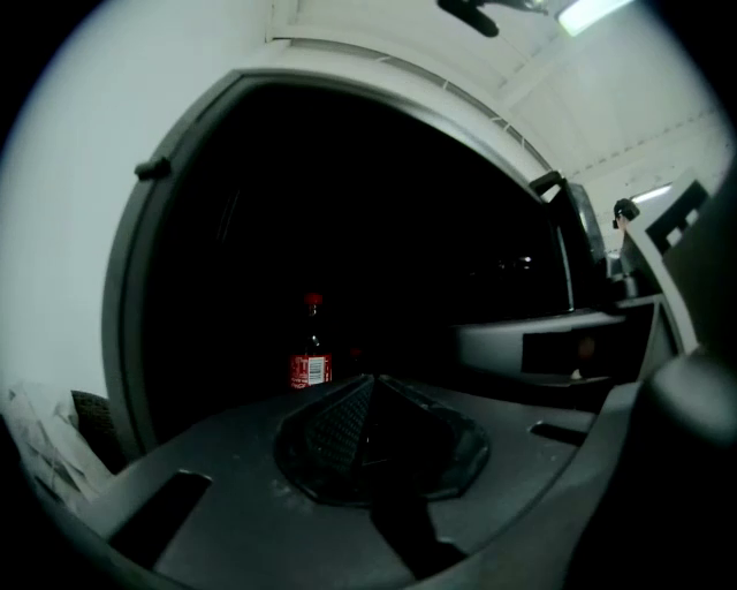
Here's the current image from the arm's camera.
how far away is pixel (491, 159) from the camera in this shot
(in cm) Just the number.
11.0
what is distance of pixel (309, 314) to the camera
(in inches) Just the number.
8.9
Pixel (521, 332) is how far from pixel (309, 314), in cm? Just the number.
22.2
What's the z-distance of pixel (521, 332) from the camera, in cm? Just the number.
8.0
